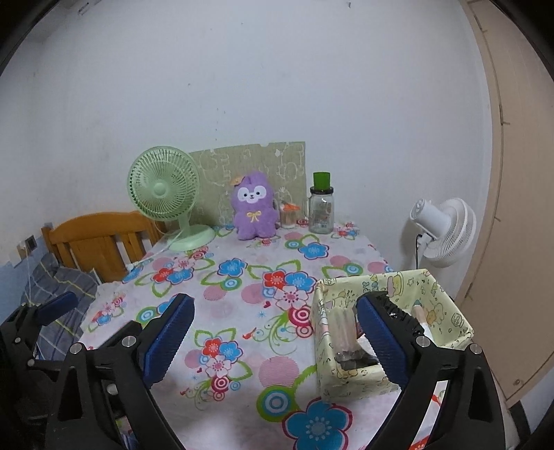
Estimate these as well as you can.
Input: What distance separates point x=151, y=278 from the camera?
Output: Roughly 492mm
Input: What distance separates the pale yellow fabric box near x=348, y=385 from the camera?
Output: Roughly 162mm
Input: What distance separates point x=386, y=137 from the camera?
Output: Roughly 664mm
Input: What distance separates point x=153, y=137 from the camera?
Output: Roughly 633mm
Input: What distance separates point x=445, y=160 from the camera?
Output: Roughly 685mm
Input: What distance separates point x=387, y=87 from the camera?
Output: Roughly 575mm
